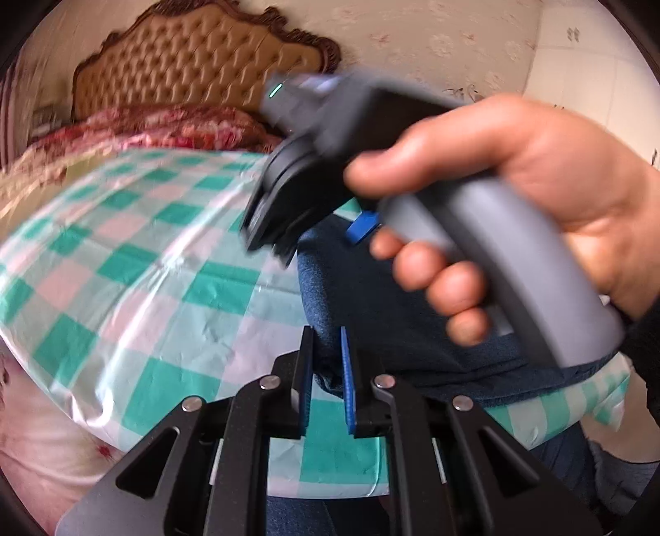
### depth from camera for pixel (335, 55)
106.9 centimeters

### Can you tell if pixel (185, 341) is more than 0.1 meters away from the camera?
Yes

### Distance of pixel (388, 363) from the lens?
16.9 centimeters

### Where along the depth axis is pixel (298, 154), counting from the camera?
10.8 centimeters

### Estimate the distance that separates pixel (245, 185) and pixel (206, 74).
138.0 centimeters

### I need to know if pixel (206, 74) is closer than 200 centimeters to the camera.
Yes

